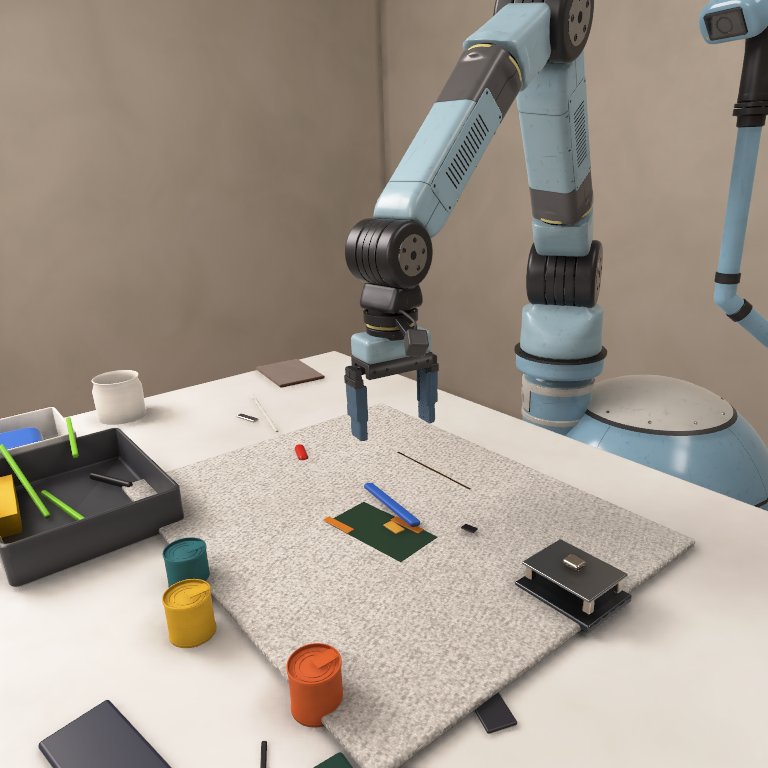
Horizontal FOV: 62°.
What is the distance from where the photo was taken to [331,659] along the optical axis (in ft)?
1.908

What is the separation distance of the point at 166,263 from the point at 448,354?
4.787 feet

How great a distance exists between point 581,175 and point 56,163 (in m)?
2.164

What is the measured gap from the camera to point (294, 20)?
291.0cm

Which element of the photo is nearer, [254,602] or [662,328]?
[254,602]

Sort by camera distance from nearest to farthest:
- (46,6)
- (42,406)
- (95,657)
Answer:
(95,657) → (46,6) → (42,406)

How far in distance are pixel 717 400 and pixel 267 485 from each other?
36.64 inches

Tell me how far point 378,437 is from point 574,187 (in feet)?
1.776

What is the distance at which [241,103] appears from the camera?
2.853 metres

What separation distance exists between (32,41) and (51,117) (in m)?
0.255

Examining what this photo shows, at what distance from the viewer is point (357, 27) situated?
3.115 m

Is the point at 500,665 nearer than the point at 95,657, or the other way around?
the point at 500,665

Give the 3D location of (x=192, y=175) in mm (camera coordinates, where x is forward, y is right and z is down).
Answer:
(2798, -836, -910)

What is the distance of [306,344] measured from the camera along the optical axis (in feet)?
11.110

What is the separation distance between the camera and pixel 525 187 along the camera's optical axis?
273.5 cm

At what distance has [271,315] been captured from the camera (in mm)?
3213

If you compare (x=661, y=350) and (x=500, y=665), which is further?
(x=661, y=350)

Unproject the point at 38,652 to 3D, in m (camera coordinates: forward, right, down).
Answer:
(0.669, -0.361, 0.280)

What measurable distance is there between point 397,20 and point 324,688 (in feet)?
10.643

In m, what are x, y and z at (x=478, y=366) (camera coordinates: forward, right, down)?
(3.218, 0.475, -0.088)

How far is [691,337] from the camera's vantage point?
2317mm

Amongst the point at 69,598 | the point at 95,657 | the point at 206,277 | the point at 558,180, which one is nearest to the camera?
the point at 95,657

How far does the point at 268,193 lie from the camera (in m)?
3.040
